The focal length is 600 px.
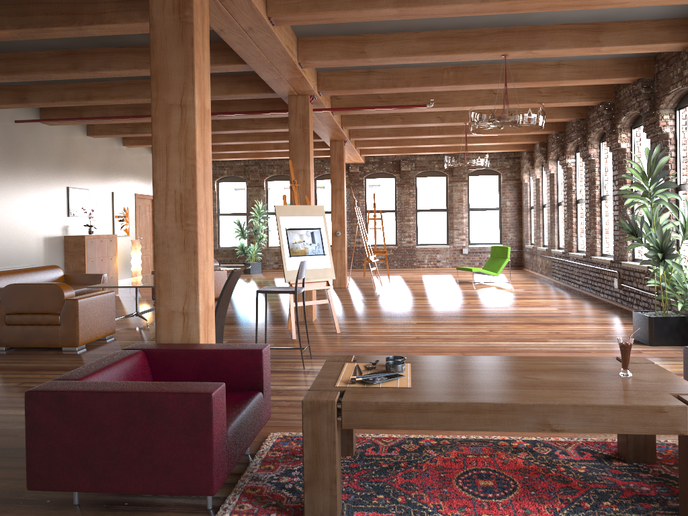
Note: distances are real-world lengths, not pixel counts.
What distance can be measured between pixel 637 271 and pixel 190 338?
6897mm

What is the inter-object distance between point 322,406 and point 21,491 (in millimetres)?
1674

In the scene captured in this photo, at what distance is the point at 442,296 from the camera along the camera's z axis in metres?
10.7

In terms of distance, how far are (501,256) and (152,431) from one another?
1129 cm

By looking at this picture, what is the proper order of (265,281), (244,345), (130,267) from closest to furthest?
(244,345)
(130,267)
(265,281)

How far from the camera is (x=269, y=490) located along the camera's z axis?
9.47 ft

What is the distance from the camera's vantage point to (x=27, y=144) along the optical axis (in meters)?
9.70

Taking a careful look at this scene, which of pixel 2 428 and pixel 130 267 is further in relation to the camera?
pixel 130 267

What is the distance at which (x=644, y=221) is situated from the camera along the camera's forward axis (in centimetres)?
651

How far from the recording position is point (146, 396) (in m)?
2.57

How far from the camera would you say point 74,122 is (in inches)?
396

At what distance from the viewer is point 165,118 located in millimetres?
3707

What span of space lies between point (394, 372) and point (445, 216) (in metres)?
14.5

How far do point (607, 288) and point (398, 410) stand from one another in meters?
8.16

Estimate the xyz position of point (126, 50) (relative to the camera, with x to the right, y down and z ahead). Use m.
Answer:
(-2.48, -2.06, 6.79)

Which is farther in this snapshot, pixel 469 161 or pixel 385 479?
pixel 469 161

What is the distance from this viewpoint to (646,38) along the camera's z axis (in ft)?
20.3

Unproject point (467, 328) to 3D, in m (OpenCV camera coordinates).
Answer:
(1.52, 1.22, 7.36)

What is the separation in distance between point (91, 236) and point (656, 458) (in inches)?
391

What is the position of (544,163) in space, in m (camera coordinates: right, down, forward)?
(4.56, -1.52, 13.52)

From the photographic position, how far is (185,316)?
3705 mm

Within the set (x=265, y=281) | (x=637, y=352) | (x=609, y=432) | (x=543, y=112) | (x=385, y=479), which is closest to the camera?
(x=609, y=432)

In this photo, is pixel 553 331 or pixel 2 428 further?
pixel 553 331
